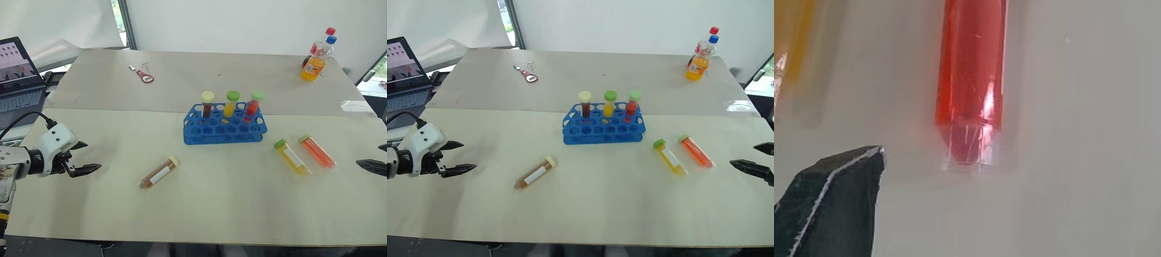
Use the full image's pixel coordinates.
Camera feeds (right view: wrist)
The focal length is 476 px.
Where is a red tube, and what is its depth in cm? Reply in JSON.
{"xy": [973, 44], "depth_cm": 20.9}
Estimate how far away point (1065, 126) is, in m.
0.233
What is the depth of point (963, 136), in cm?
20.2
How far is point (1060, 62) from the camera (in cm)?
24.4
